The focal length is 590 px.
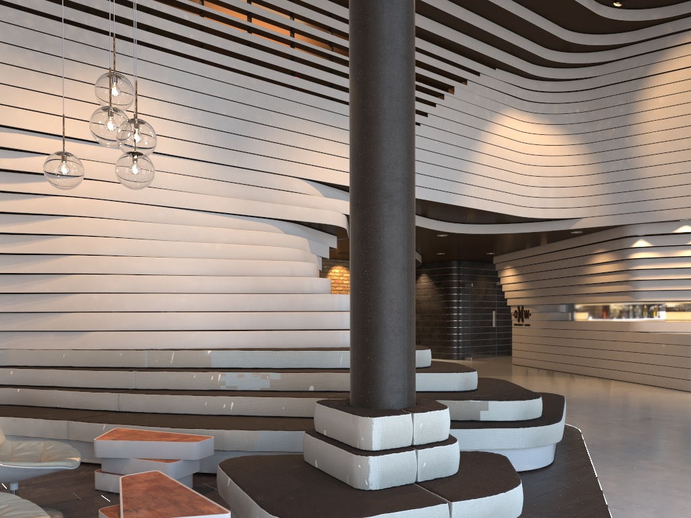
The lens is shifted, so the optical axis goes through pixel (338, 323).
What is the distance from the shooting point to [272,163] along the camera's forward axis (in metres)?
6.92

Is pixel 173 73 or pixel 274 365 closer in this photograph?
pixel 274 365

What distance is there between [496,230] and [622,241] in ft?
6.94

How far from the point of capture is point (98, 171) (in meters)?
5.68

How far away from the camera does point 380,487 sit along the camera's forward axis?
116 inches

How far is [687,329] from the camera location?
10184 millimetres

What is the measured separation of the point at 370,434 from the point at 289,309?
3.07 metres

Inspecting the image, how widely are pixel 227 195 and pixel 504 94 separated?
5599 millimetres

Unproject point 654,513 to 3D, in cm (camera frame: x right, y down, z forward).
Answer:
(193, 116, 363)

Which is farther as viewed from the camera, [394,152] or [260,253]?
[260,253]

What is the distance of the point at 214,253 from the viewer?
20.3ft

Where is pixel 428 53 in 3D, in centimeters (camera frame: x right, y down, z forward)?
(132, -395, 870)

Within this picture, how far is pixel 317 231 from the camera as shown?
7.77m

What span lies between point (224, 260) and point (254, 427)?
7.07ft

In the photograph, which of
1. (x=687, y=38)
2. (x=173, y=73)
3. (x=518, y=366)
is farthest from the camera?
(x=518, y=366)

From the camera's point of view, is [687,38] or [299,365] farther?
[687,38]

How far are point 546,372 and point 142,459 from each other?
33.5 feet

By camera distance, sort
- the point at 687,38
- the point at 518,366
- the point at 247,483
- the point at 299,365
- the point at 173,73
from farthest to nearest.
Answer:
the point at 518,366
the point at 687,38
the point at 173,73
the point at 299,365
the point at 247,483

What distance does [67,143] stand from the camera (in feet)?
18.1

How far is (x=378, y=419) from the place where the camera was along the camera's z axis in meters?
2.99

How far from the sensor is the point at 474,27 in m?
8.66

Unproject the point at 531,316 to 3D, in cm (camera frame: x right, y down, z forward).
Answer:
(446, -15, 1375)

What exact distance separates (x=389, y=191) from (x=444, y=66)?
656 cm
